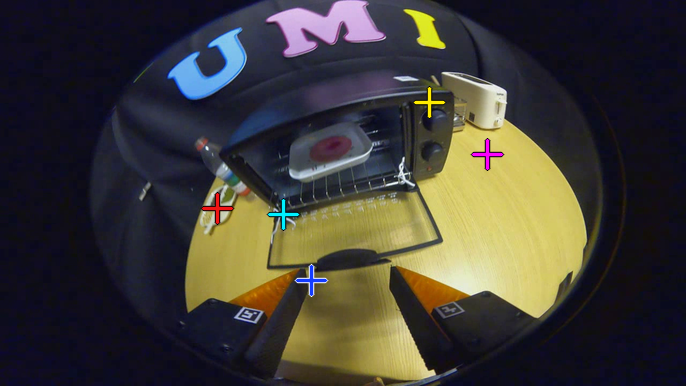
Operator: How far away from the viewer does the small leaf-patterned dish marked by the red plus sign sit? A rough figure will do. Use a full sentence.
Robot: From the viewpoint of this photo, the small leaf-patterned dish marked by the red plus sign is 39 cm away.
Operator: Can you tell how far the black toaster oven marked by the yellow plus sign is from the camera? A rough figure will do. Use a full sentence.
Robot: The black toaster oven marked by the yellow plus sign is at a depth of 16 cm.
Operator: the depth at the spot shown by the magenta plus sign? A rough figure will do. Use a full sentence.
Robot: The estimated depth of the spot shown by the magenta plus sign from the camera is 31 cm.
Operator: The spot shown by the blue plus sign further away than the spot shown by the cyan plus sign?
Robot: No
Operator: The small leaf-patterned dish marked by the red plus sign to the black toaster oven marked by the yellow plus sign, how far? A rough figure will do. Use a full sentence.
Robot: The segment joining the small leaf-patterned dish marked by the red plus sign and the black toaster oven marked by the yellow plus sign has a length of 55 cm.
